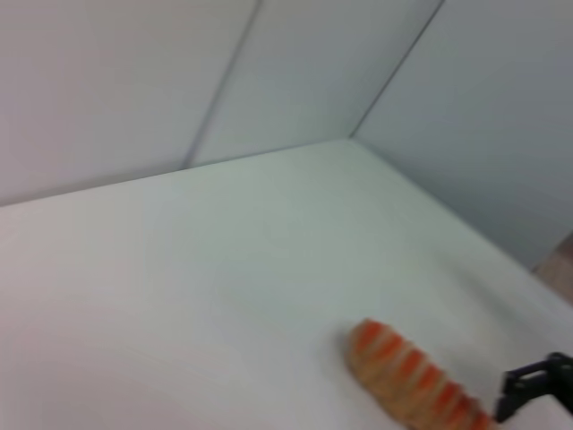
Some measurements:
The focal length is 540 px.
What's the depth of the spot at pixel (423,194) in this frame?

80.9 cm.

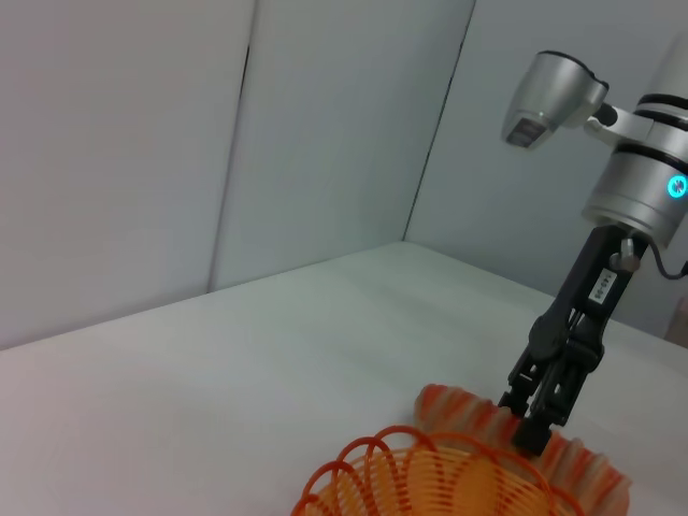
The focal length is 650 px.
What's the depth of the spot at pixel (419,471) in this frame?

35.8 cm.

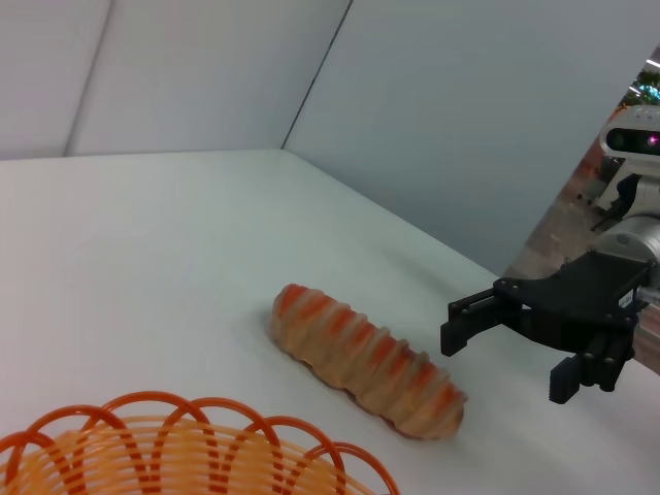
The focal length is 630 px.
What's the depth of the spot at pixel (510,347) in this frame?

58.7 cm.

